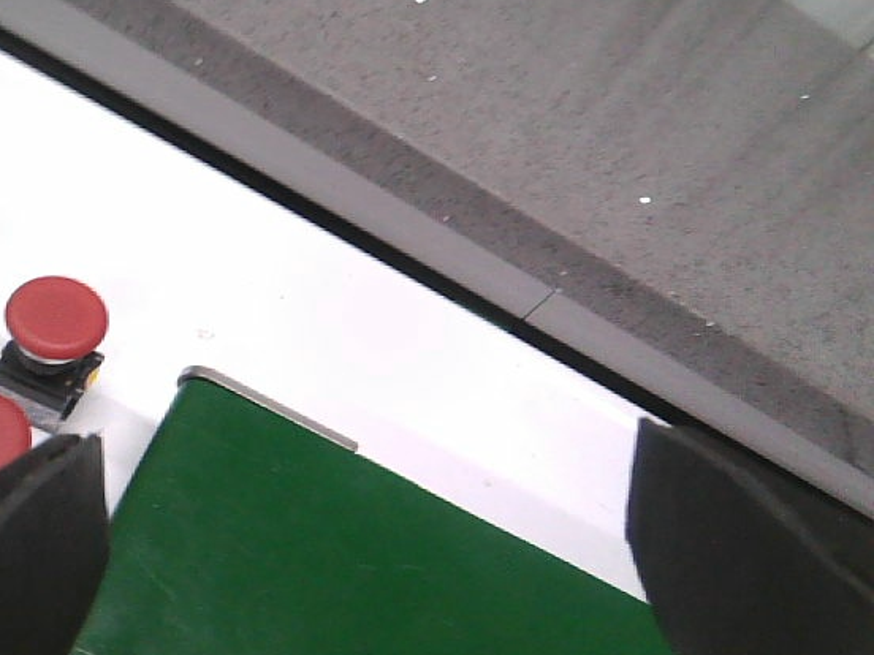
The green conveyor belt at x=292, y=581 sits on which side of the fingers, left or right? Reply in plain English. The green conveyor belt at x=292, y=581 lies to the gripper's left.
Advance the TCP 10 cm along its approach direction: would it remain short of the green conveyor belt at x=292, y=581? yes
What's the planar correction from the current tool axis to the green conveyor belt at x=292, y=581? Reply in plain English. The sideways and vertical offset from the gripper's axis to the green conveyor belt at x=292, y=581 is 2.7 cm left and 13.3 cm down.
